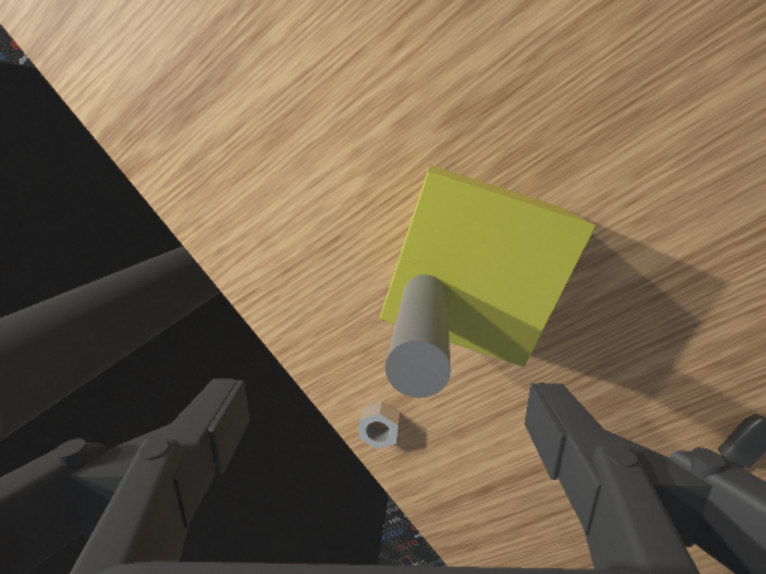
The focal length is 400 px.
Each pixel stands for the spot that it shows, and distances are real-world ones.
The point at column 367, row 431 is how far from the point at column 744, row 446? About 228 mm.
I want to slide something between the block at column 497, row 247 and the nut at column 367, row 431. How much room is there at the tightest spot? About 85 mm.
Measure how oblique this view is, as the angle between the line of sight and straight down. About 21°.
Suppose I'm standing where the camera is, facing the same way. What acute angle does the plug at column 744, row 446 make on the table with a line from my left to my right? About 69°.
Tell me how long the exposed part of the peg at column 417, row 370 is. About 65 mm.
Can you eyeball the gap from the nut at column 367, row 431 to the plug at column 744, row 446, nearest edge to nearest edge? About 199 mm.
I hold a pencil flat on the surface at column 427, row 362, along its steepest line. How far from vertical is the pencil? About 90°.
